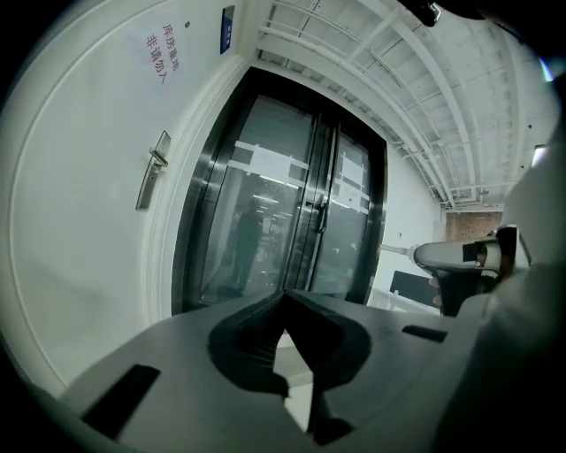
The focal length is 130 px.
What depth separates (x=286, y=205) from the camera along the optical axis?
3.430ft

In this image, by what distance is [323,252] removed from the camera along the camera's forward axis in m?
1.141

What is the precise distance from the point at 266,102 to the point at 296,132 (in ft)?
1.383

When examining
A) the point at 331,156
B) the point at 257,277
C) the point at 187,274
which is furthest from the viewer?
the point at 331,156

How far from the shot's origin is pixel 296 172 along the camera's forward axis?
106.7cm

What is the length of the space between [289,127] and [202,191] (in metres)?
0.929

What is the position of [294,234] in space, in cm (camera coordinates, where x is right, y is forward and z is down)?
(9.9, 104.2, 6.5)

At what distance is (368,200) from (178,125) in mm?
1731

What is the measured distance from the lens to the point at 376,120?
1268 mm

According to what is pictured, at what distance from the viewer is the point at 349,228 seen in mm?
1251

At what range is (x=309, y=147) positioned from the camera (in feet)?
3.634

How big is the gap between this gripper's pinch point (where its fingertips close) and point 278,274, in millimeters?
981

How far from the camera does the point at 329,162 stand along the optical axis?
1158 mm

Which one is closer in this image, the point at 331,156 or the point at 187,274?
the point at 187,274

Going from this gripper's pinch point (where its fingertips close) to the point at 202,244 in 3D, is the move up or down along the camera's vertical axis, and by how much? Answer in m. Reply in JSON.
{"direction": "down", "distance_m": 0.079}

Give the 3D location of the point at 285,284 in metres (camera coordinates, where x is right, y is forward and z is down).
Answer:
(0.023, 1.031, 0.478)

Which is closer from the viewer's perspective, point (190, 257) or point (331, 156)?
point (190, 257)

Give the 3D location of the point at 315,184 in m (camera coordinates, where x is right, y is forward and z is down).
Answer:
(0.286, 1.111, -0.360)

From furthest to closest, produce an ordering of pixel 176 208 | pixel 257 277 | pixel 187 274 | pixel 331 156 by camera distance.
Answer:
pixel 331 156
pixel 257 277
pixel 187 274
pixel 176 208

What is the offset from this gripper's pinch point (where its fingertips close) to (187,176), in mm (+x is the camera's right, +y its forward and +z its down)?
(-571, 562, -348)

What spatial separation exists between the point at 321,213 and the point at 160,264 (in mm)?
1178

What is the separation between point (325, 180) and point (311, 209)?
0.310 metres

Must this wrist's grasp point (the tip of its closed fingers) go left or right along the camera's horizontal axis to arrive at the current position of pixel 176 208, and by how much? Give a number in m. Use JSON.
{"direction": "left", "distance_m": 0.609}

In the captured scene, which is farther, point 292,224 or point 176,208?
point 292,224

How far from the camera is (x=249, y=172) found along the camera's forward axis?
3.133 feet

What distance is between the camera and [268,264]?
1004mm

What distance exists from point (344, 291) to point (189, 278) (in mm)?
1430
